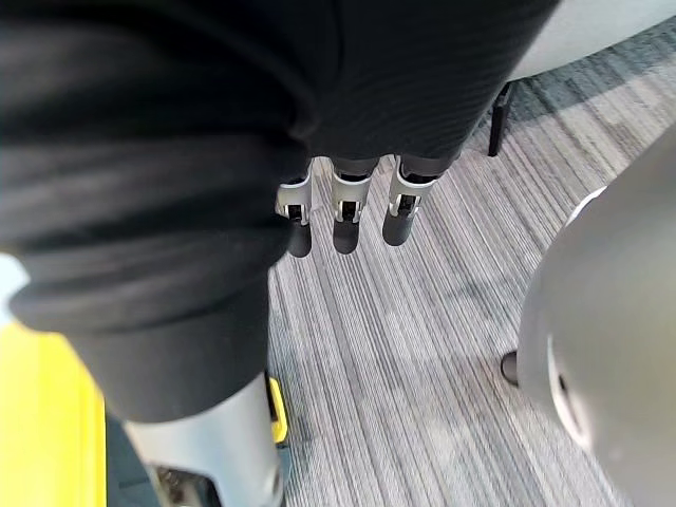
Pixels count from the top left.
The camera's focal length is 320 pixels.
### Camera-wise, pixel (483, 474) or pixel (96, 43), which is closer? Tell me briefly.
The nearer one is pixel (96, 43).

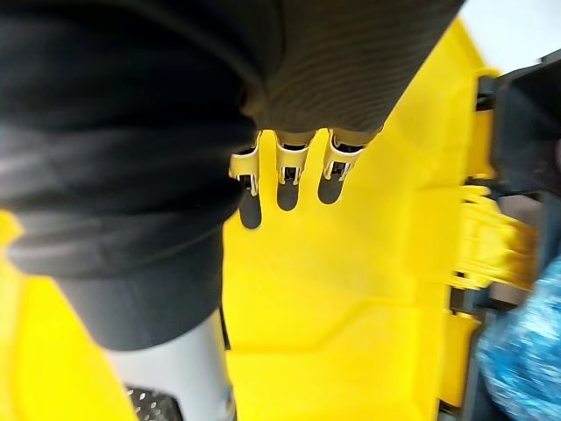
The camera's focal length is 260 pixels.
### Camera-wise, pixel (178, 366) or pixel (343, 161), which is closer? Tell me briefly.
The nearer one is pixel (178, 366).

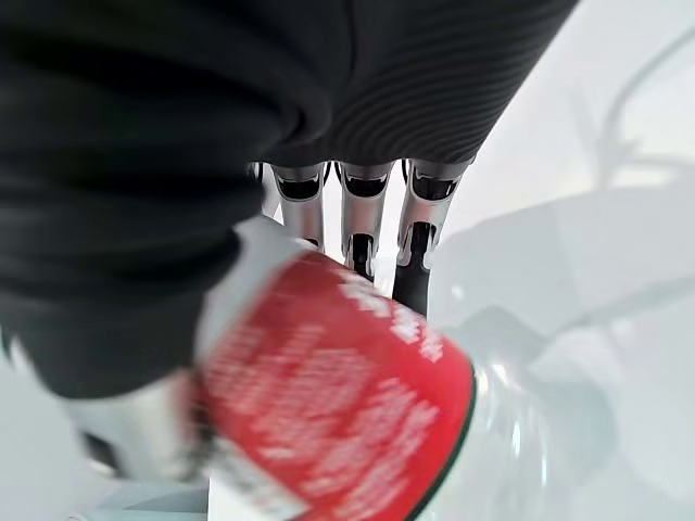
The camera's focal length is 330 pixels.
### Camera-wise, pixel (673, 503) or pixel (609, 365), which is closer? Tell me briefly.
The nearer one is pixel (673, 503).

